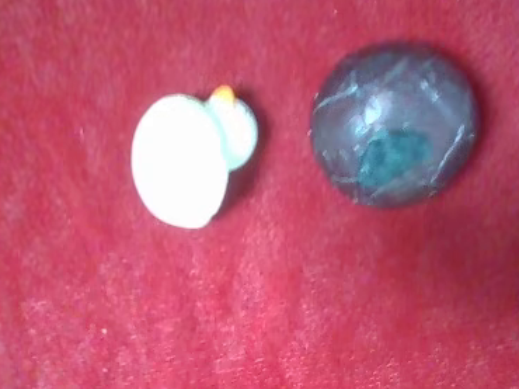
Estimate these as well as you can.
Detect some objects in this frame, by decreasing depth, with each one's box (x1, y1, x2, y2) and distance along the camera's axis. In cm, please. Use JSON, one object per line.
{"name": "white rubber duck", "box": [132, 86, 258, 229], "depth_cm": 30.7}
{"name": "dark purple ball", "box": [310, 44, 478, 208], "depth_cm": 28.5}

